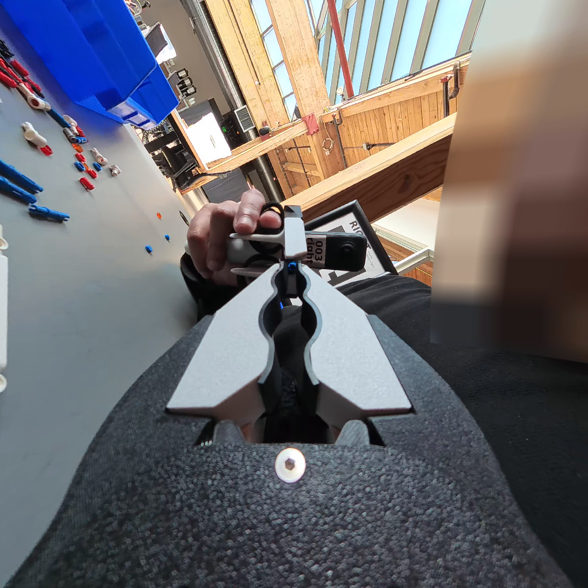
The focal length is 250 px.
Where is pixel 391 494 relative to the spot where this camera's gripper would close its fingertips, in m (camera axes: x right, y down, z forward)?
(0.018, 0.052, -0.107)

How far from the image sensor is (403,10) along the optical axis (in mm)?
3647

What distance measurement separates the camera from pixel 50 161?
182mm

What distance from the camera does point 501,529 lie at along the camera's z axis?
0.045 metres

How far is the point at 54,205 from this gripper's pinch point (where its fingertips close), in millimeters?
165

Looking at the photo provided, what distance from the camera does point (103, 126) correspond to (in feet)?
1.085

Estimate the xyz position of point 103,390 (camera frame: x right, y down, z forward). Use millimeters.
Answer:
(-99, 50, 128)

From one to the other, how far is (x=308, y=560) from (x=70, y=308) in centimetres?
16.0

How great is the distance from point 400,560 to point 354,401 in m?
0.030

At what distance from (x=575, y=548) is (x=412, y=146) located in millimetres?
964

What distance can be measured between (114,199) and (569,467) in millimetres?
423

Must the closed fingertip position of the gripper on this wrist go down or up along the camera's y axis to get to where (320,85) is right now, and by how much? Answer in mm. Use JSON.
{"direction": "up", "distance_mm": 3799}

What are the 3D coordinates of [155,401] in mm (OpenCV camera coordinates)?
(-37, 28, 65)

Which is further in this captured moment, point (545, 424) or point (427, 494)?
point (545, 424)

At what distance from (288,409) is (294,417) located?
0.43 inches

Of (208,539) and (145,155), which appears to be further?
(145,155)

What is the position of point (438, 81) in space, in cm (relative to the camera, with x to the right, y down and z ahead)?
(145.5, -214.0, 248.5)

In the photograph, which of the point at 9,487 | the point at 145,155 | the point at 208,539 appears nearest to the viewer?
the point at 208,539

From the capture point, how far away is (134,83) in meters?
0.272

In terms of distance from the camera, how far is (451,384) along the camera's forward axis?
0.222 meters

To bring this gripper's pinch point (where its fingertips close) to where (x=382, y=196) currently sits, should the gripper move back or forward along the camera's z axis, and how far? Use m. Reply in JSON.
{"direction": "forward", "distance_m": 0.690}

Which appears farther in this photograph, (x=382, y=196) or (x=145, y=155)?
(x=382, y=196)

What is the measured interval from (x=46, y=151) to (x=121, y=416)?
22.5cm

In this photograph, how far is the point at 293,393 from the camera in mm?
277

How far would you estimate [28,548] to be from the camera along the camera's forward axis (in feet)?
0.247

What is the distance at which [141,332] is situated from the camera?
182 mm

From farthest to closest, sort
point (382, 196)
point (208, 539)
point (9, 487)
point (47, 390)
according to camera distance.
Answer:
point (382, 196)
point (47, 390)
point (9, 487)
point (208, 539)
